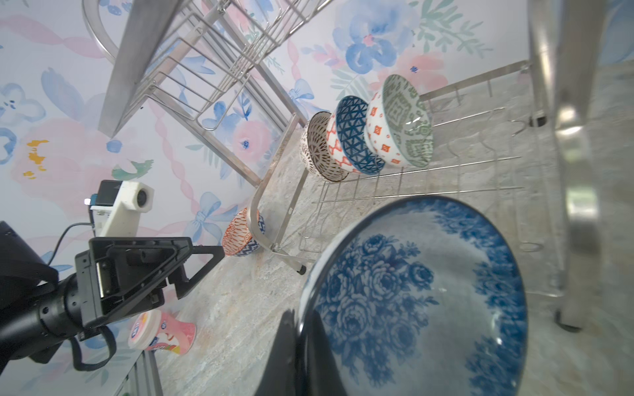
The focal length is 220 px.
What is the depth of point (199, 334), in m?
0.48
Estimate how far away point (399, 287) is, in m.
0.14
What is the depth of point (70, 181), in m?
0.46
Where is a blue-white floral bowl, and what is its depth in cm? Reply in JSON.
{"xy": [412, 296], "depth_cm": 13.9}
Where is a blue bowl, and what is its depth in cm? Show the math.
Pixel: (366, 161)
Opposite edges: (345, 96), (368, 174)
Size in the image = sqrt((368 - 345)^2 + (174 - 96)^2) = 81 px
True size: about 11.3 cm
Distance from the camera = focal length * true size / size in the image = 220 * 11.3 / 81 = 30.7 cm
